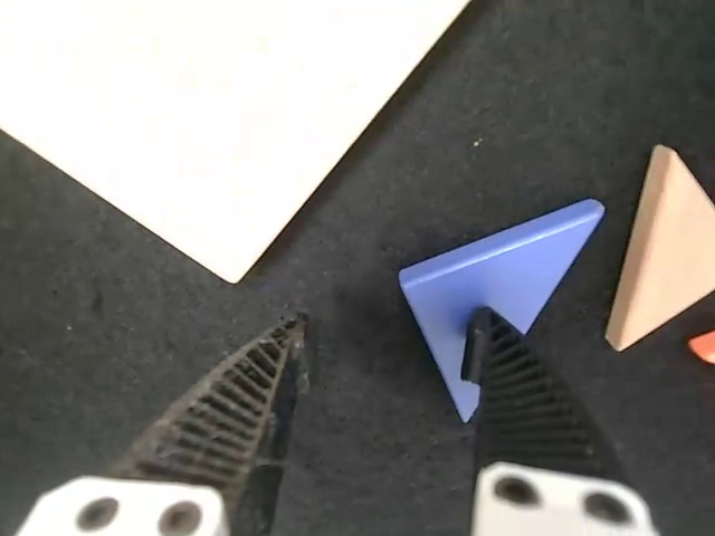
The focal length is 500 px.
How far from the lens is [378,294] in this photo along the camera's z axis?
0.395 feet

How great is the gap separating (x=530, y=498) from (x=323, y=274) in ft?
0.209

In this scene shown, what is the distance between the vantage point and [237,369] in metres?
0.104

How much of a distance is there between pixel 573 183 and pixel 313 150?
0.182ft

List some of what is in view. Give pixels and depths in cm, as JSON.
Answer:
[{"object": "tray", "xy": [225, 112], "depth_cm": 10.1}]

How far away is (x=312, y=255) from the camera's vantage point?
0.116m

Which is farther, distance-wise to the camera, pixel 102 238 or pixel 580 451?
pixel 102 238

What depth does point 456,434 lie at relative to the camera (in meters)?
0.140

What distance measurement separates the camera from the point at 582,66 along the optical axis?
9.7 cm

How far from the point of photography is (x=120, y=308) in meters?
0.123

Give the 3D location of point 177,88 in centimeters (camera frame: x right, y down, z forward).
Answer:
(-3.7, -3.5, 9.9)

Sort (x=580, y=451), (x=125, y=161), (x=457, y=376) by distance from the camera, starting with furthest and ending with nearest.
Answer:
1. (x=457, y=376)
2. (x=125, y=161)
3. (x=580, y=451)

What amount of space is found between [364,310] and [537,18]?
0.234 feet

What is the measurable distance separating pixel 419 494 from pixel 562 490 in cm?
8.3

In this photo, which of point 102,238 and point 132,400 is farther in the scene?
point 132,400

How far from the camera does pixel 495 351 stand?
108 mm

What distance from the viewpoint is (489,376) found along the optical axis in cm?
10.3

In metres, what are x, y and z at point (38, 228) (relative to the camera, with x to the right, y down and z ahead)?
(-0.074, -0.009, 0.114)
